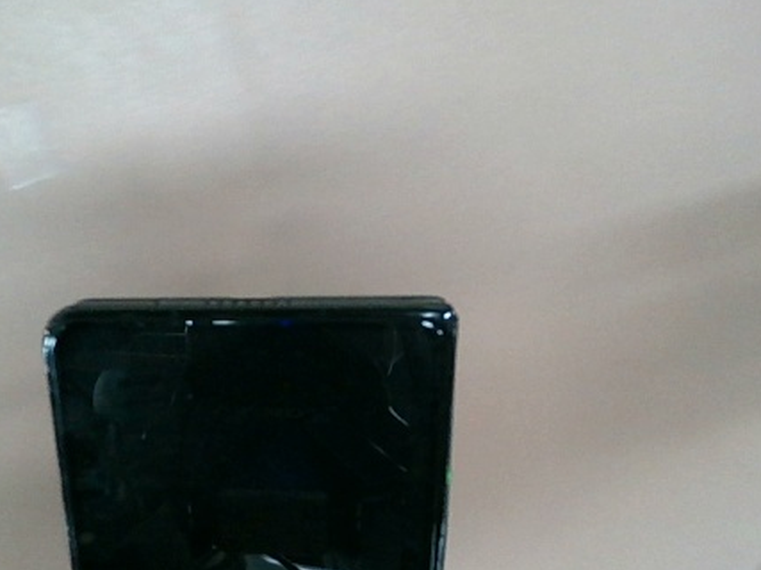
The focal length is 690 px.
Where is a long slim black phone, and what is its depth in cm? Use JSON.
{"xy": [252, 447], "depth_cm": 12.5}
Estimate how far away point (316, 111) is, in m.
0.30
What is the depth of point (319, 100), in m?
0.30
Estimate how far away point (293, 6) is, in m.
0.28
